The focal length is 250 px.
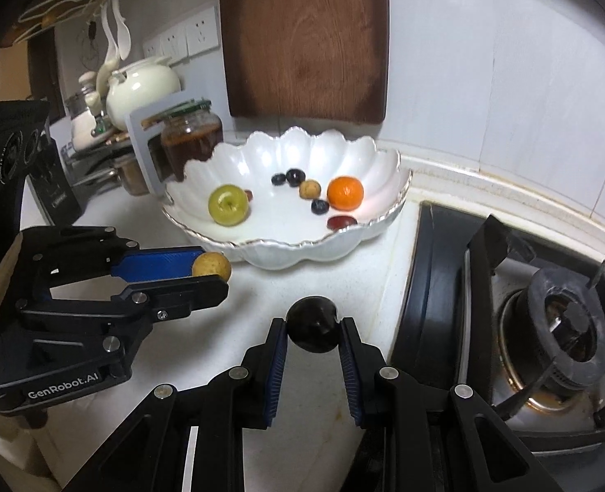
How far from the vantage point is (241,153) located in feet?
1.208

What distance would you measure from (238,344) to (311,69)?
1.154 feet

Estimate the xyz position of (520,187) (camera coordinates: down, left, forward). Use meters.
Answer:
(-0.097, -0.337, 0.278)

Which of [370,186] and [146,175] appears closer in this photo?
[370,186]

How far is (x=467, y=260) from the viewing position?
0.717 ft

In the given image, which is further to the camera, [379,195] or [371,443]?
[379,195]

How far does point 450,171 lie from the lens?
31.9 centimetres

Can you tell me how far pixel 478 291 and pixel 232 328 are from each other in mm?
205

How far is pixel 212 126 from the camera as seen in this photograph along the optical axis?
33.7 cm

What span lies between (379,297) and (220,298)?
0.144 metres

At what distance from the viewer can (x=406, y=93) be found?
290 millimetres

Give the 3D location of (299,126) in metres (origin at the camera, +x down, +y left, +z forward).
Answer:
(-0.202, 0.006, 0.397)

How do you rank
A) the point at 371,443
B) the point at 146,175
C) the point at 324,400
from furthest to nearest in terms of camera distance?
the point at 146,175, the point at 324,400, the point at 371,443

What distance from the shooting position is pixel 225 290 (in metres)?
0.128

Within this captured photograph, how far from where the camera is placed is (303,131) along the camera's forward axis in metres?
0.379

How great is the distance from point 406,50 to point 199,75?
0.384 meters

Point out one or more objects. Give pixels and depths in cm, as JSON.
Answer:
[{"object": "dark plum", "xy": [314, 330], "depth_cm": 11.3}]

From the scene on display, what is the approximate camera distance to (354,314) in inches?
8.06
